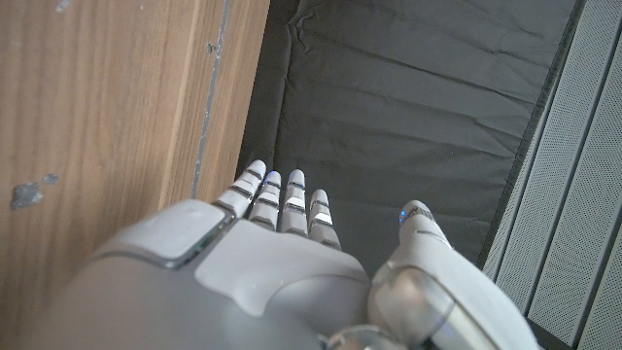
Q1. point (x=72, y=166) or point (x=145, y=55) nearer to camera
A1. Point (x=72, y=166)

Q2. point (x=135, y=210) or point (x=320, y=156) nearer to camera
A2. Point (x=135, y=210)

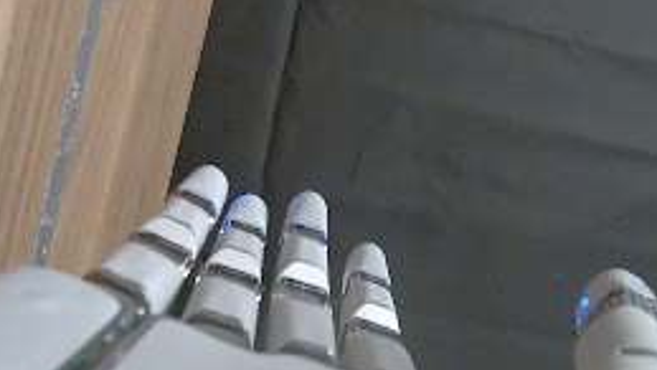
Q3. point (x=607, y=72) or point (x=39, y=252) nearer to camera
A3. Point (x=39, y=252)

